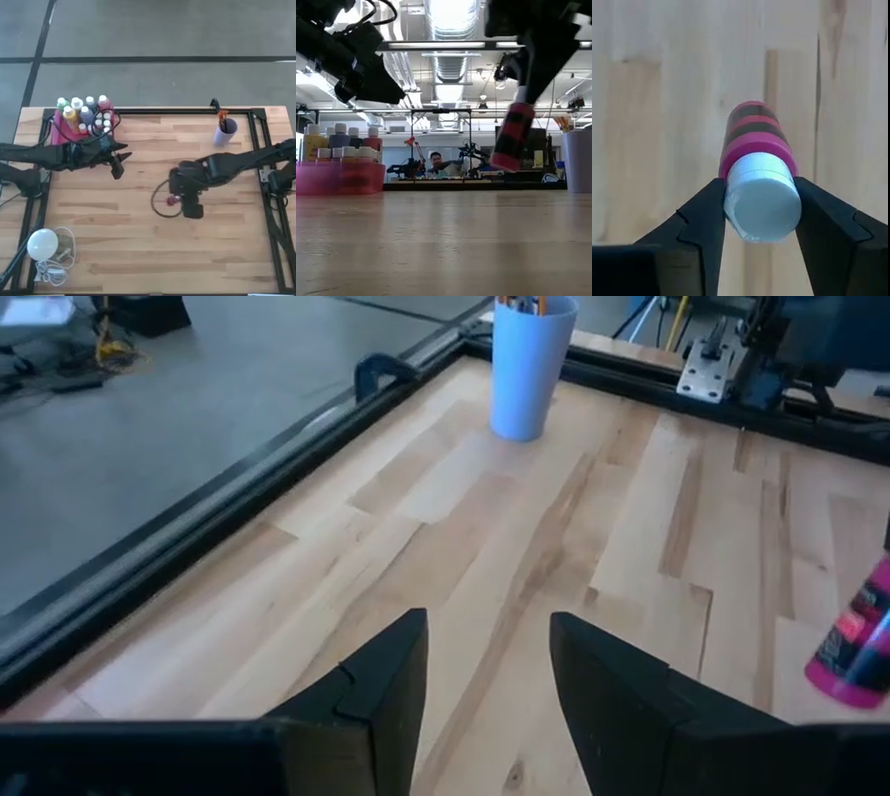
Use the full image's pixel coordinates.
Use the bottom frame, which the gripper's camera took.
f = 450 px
<question>how far forward must the claw go to be level with the pale blue cup at pixel x=528, y=359
(Unit: inches) Format: JSON</question>
<answer>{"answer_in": 13.8}</answer>
<question>Should the end effector go left or right so it's aligned with the pale blue cup at pixel x=528, y=359? Format: JSON</question>
<answer>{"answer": "right"}</answer>
